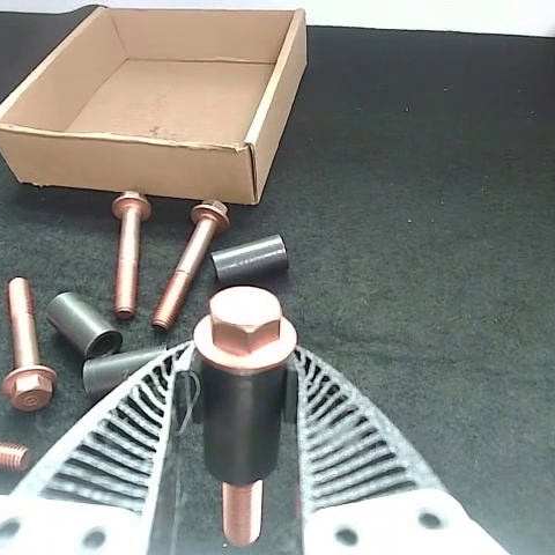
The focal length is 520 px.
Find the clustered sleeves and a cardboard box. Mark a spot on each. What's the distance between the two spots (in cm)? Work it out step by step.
Clustered sleeves: at (86, 326), depth ≈ 23.7 cm
Cardboard box: at (126, 160), depth ≈ 28.8 cm
Difference in the image plane ≈ 8.6 cm
Depth difference = 28.8 - 23.7 = 5.1 cm
Distance = √(difference in the image plane² + depth difference²) = √(8.6² + 5.1²) = 10.0 cm
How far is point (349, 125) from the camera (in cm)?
35.3
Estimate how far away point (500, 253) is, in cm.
26.5
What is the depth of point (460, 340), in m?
0.233
